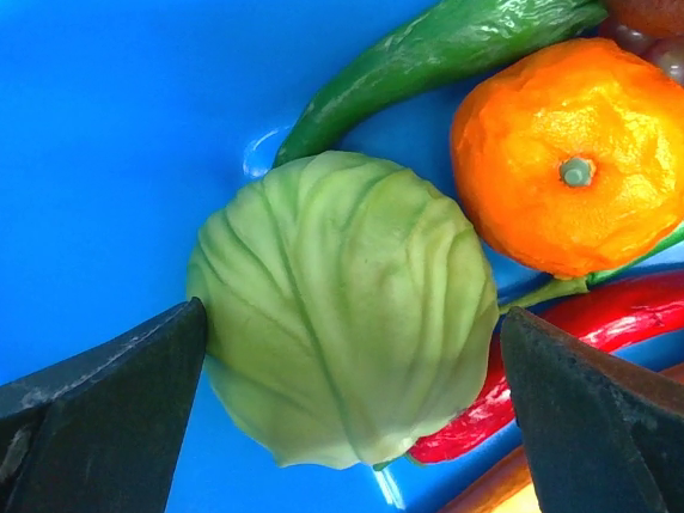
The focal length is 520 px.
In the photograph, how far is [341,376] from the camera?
0.136m

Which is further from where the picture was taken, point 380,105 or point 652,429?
point 380,105

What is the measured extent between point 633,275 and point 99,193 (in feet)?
0.581

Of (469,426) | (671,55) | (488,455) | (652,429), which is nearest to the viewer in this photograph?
(652,429)

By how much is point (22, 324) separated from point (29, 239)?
2.2 cm

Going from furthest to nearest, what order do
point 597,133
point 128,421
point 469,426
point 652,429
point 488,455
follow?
point 488,455, point 469,426, point 597,133, point 128,421, point 652,429

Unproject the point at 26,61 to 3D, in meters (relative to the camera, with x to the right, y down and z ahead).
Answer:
(-0.073, -0.045, 0.121)

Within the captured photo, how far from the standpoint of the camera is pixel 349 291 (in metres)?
0.134

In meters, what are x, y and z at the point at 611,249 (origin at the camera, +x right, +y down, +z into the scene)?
(0.074, -0.002, 0.139)

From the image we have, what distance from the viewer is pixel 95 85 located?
139mm

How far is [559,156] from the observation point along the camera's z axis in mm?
135

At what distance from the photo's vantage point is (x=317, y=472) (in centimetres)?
20.9

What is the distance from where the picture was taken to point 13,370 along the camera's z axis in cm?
12.3

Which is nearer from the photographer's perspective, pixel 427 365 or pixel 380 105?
pixel 427 365

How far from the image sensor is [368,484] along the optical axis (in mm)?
230

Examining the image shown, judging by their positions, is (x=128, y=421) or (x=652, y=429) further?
(x=128, y=421)

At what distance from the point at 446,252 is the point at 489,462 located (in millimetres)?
116

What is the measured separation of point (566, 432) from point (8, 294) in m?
0.130

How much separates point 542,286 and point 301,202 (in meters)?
0.101

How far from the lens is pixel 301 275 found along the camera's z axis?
13.5 cm

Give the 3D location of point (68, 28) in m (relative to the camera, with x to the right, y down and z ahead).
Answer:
(-0.063, -0.053, 0.120)

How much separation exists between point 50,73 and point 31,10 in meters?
0.018

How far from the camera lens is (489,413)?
7.17 inches
